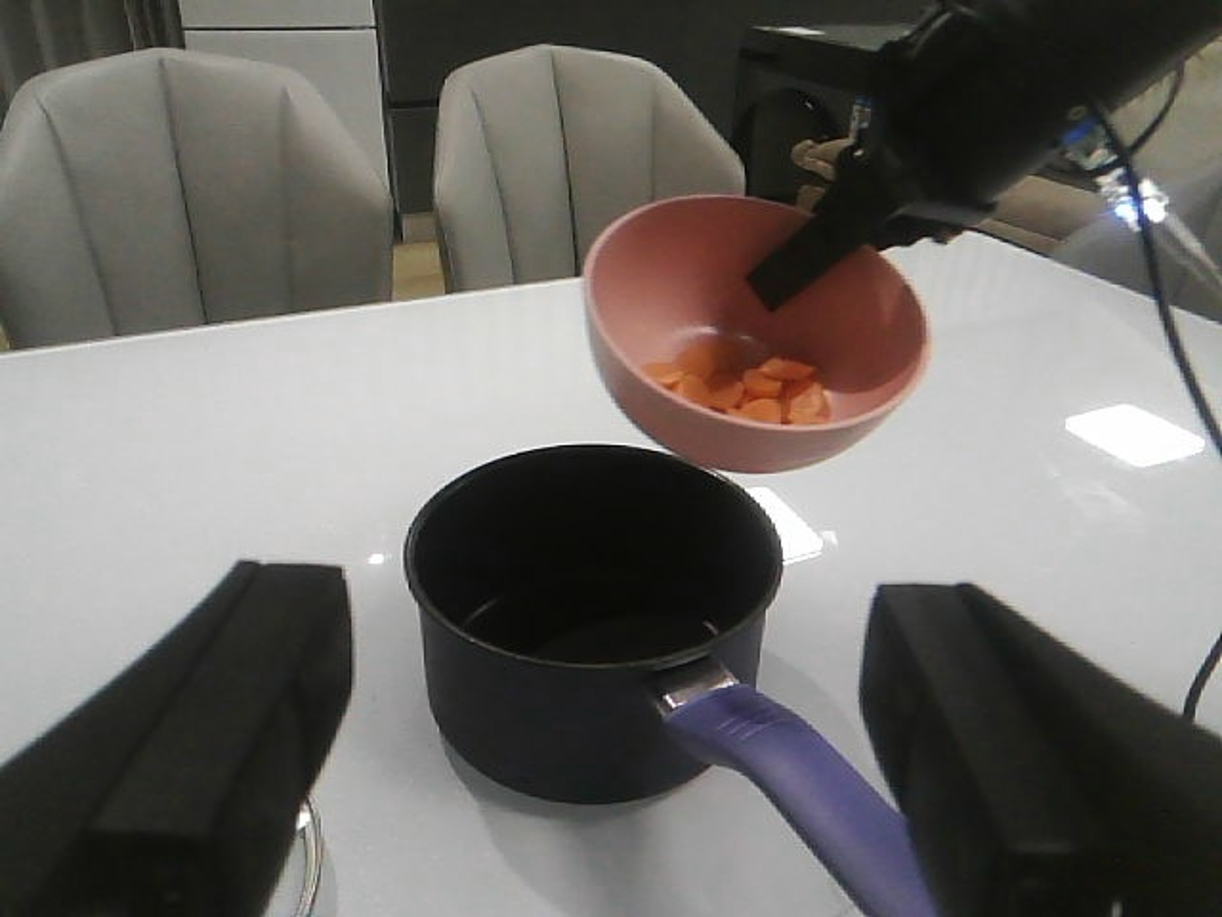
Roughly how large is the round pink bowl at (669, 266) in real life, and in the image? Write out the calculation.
True size: about 12.6 cm
Edges: (589, 333), (927, 333)
Size in pixels = 927 - 589 = 338 px
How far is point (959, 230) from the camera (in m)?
0.367
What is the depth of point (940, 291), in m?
0.965
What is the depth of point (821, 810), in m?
0.289
